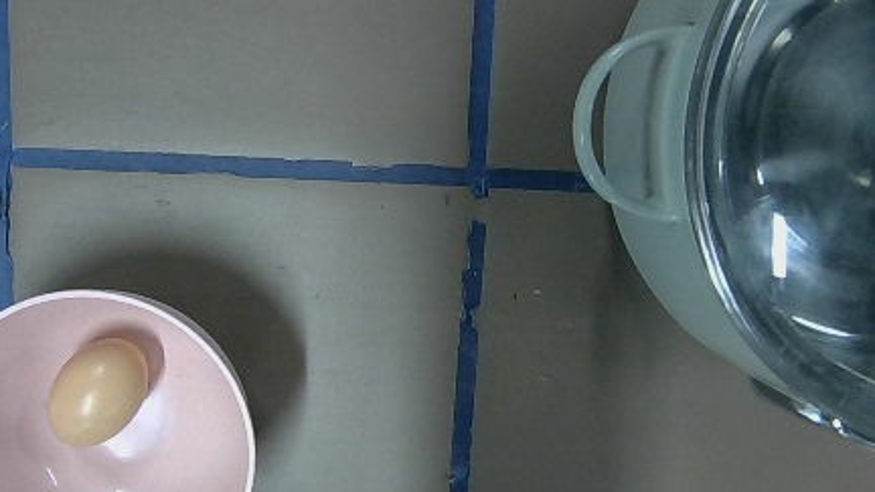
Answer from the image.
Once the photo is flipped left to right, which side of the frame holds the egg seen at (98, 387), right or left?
Right
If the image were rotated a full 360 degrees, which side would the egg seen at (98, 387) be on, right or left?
Left
